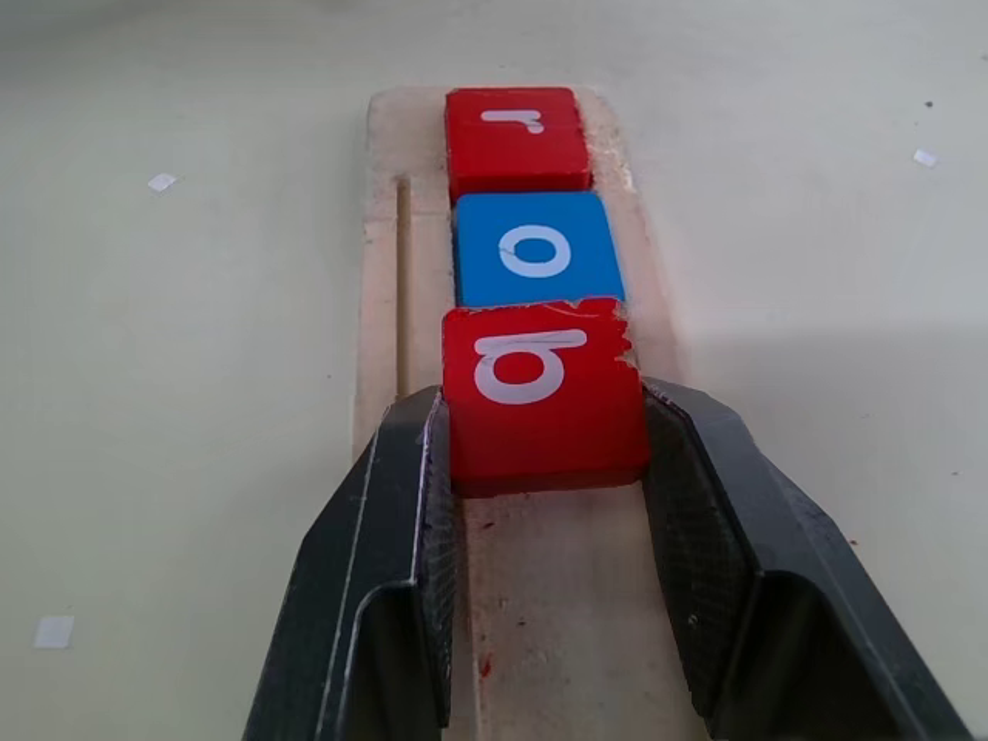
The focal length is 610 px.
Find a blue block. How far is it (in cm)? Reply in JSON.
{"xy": [530, 247], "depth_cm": 12.0}
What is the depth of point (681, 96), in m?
0.161
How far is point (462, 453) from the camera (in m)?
0.089
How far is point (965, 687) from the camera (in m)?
0.090
